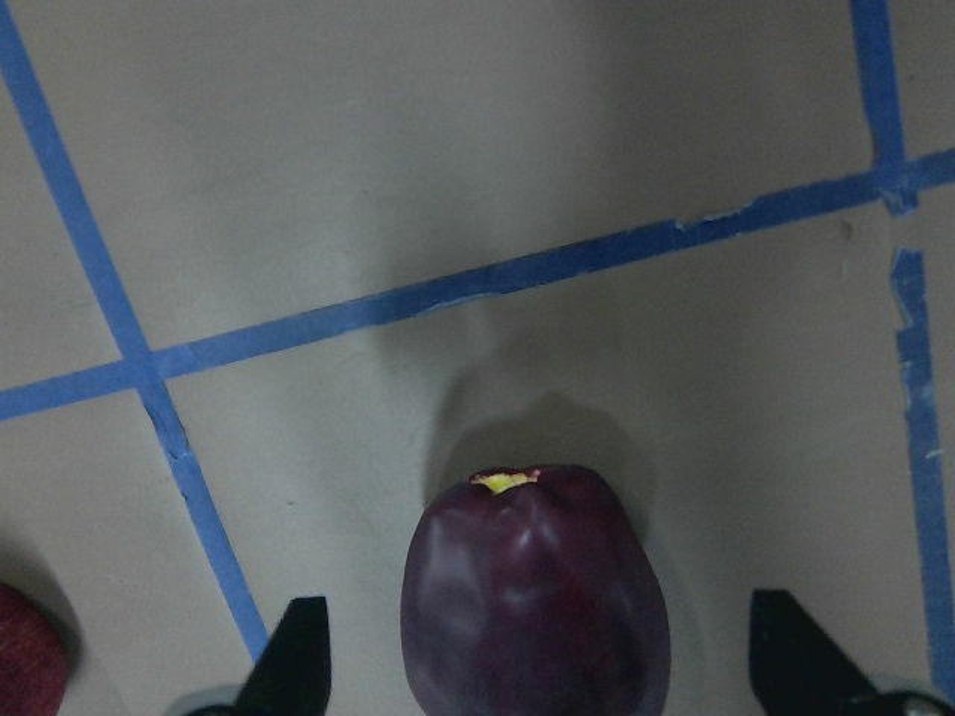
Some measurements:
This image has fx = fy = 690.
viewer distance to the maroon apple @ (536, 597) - 16.4 cm
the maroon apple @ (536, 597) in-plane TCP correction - Right: 0.1 cm and up: 0.1 cm
